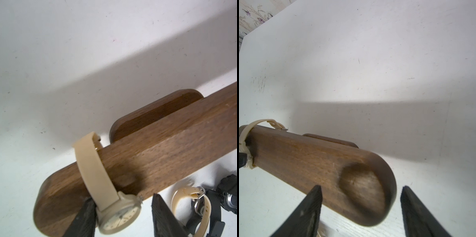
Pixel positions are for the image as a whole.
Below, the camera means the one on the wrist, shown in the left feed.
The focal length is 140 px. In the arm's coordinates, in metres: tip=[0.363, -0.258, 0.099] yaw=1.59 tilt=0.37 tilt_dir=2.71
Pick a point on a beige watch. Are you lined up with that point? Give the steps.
Beige watch: pixel (119, 213)
Going straight down, the gripper lands at: (126, 201)
Gap right in the picture ~ -0.007 m
Gap up in the picture ~ 0.004 m
Picture right, in the arm's axes = (cos(yaw), sin(yaw)) = (cos(1.59), sin(1.59)) = (-0.019, 1.000)
Picture up, in the arm's axes = (-sin(yaw), cos(yaw)) = (-1.000, -0.019)
Move = gap right * picture right + gap up * picture up = -0.007 * (-0.019, 1.000) + 0.004 * (-1.000, -0.019) = (-0.004, -0.007) m
New position = tip + move = (0.363, -0.258) + (-0.004, -0.007) = (0.359, -0.265) m
Length of the move = sqrt((-0.004)**2 + (-0.007)**2) = 0.008 m
Lined up (within 0.02 m)? 0.008 < 0.02, so yes
